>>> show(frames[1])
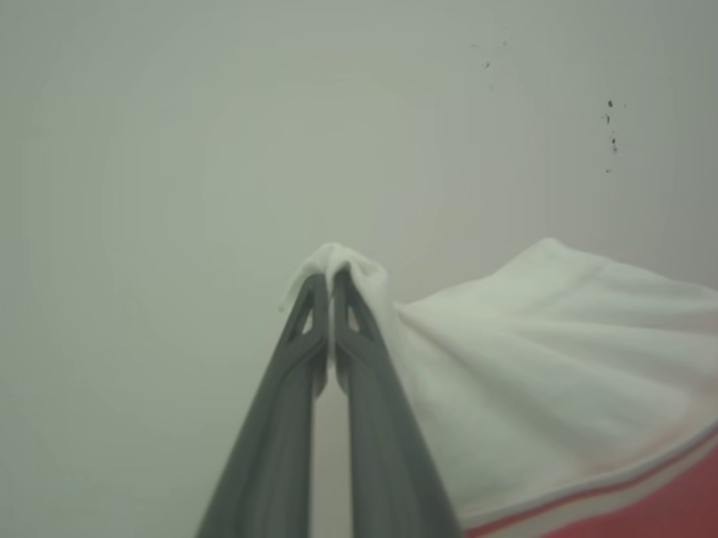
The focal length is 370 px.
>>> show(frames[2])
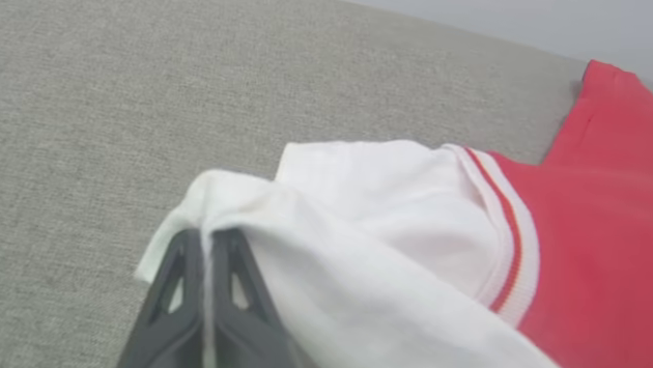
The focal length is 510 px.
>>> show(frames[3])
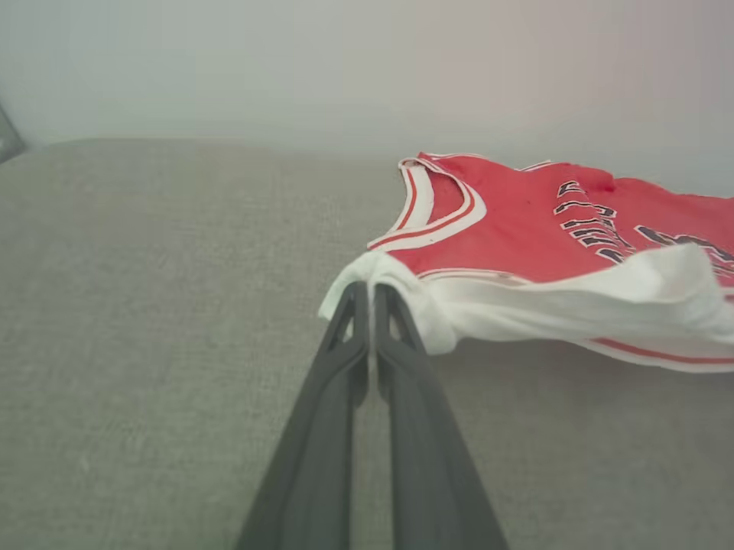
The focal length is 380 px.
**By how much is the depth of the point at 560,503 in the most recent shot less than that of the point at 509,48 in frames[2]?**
10.4 inches

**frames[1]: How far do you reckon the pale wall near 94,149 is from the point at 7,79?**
About 4.0 inches

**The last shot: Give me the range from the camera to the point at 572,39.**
About 15.1 inches

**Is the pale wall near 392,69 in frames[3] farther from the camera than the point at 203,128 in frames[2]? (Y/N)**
Y

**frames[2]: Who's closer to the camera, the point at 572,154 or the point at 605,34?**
The point at 572,154

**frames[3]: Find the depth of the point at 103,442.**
About 6.5 inches

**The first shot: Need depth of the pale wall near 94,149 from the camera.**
About 12.5 inches

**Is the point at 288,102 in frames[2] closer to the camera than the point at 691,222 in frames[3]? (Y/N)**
Y

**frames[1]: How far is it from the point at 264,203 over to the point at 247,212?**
About 0.8 inches

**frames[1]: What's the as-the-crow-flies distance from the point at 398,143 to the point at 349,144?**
About 1.9 inches

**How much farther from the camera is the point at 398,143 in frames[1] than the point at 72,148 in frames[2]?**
6.1 inches

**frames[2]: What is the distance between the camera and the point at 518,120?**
About 12.7 inches

